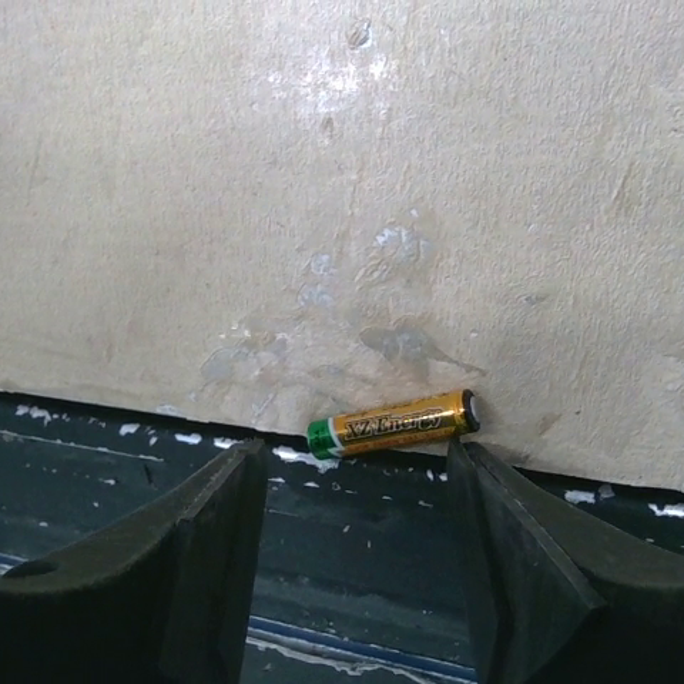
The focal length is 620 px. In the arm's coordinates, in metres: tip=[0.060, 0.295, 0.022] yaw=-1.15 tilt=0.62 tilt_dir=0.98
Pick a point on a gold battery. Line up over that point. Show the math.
Gold battery: pixel (394, 423)
Where the gripper would land: (366, 448)
Error right in the image ~ 0.007 m
Error up in the image ~ 0.008 m
Image right, in the arm's axes = (cos(yaw), sin(yaw)) = (cos(-1.15), sin(-1.15)) = (0.408, -0.913)
Image up, in the arm's axes = (-sin(yaw), cos(yaw)) = (0.913, 0.408)
Move = error right * image right + error up * image up = 0.007 * (0.408, -0.913) + 0.008 * (0.913, 0.408) = (0.010, -0.003) m
Goal = tip + move = (0.060, 0.295) + (0.010, -0.003) = (0.070, 0.292) m
Length of the move = sqrt(0.010**2 + (-0.003)**2) = 0.010 m
Already lined up (within 0.02 m)? 0.010 < 0.02, so yes
